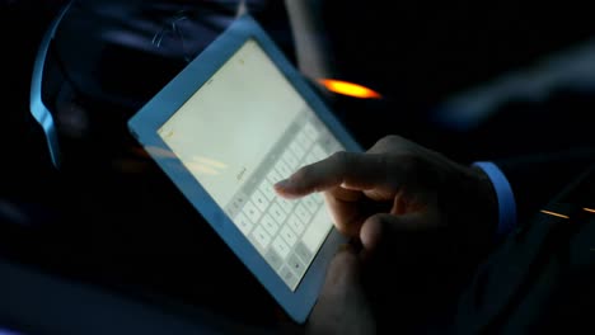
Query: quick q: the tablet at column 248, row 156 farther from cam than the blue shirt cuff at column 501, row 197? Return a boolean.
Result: false
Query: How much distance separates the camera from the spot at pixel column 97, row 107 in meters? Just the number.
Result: 0.708
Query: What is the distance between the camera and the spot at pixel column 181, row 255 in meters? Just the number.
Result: 0.723
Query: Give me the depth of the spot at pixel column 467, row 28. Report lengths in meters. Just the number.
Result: 0.921
